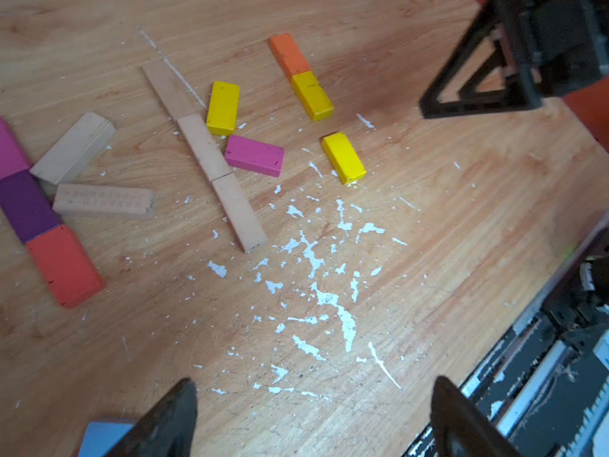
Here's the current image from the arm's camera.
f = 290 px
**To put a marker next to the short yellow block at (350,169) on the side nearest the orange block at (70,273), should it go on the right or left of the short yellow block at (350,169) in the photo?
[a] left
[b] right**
a

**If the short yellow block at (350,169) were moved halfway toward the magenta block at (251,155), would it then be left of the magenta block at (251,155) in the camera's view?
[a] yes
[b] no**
b

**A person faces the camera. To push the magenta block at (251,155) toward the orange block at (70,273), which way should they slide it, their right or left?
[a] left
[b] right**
b

